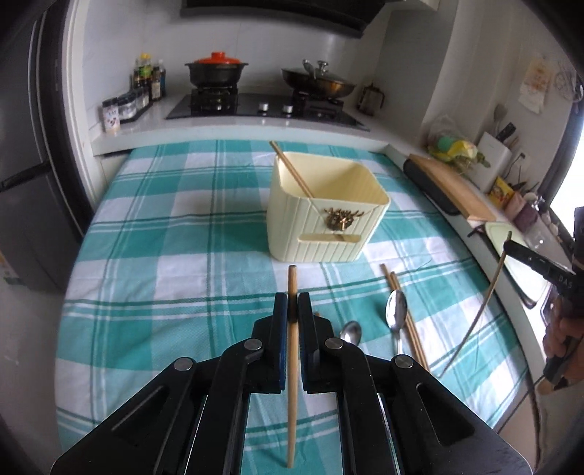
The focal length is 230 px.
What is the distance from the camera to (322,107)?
0.811 meters

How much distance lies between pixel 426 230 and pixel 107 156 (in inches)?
37.73

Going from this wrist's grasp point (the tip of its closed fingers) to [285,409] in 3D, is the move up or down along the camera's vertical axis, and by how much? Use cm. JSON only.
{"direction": "down", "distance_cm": 15.6}

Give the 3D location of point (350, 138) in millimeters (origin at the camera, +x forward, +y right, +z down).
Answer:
(692, 205, -351)

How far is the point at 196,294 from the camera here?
28.6 centimetres

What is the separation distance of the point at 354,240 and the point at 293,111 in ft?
2.162

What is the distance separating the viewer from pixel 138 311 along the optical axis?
24.6cm

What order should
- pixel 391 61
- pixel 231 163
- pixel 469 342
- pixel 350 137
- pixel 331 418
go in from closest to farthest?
pixel 331 418, pixel 469 342, pixel 231 163, pixel 350 137, pixel 391 61

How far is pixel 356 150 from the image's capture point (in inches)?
28.27

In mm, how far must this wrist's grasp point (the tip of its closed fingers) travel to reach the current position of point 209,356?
174

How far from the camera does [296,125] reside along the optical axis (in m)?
0.652

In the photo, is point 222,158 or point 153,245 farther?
point 222,158

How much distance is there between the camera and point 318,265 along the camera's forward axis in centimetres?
36.1

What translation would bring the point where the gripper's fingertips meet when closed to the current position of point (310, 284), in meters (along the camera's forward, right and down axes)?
(0.202, 0.031, 0.028)

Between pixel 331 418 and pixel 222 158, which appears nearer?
pixel 331 418

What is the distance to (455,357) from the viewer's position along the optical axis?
26.9 cm

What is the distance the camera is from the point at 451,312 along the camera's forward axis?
0.333 m

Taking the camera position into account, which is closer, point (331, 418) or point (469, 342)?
point (331, 418)

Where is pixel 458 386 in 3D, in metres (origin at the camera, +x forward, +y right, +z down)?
(0.231, 0.273, 0.235)

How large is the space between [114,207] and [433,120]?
3.915ft

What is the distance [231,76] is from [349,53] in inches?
28.19

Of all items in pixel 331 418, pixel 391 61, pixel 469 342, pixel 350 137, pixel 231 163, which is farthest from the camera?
pixel 391 61

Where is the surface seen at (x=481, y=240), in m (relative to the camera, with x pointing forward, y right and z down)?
(0.417, 0.484, -0.004)

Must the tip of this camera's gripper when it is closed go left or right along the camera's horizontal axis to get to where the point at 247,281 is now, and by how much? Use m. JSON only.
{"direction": "left", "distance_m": 0.061}

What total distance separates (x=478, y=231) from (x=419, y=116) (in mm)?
652

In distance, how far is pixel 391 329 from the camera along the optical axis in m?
0.298

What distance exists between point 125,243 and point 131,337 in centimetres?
17.2
